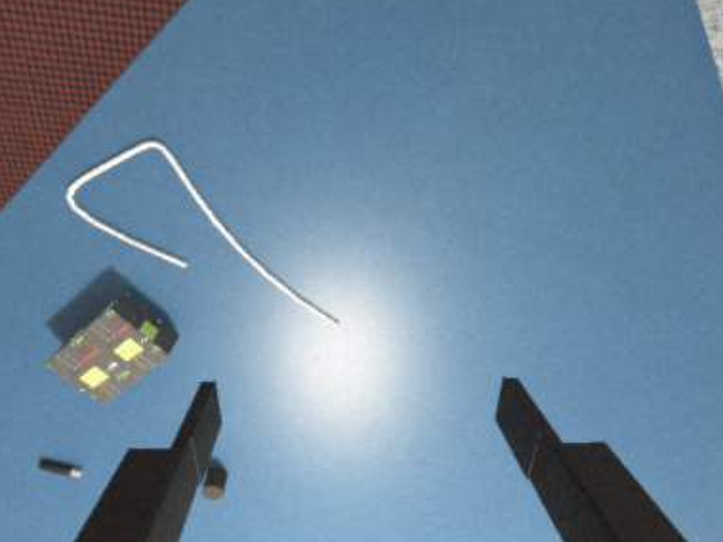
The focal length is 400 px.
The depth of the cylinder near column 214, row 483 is 52 cm.
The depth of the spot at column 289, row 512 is 61 cm.
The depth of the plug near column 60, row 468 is 51 cm.
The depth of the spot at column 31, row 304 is 41 cm.
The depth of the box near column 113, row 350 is 41 cm.
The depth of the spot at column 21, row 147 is 90 cm.
